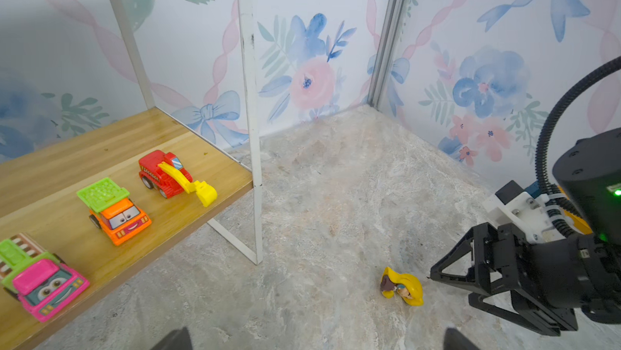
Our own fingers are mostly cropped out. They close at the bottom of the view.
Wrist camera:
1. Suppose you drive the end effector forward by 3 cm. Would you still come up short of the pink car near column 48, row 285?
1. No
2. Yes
2
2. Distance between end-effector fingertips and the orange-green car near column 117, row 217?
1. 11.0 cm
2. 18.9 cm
2
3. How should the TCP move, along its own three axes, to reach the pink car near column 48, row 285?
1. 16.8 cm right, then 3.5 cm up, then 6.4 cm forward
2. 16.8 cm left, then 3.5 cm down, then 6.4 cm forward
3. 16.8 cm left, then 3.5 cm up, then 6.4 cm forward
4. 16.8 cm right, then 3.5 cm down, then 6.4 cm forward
2
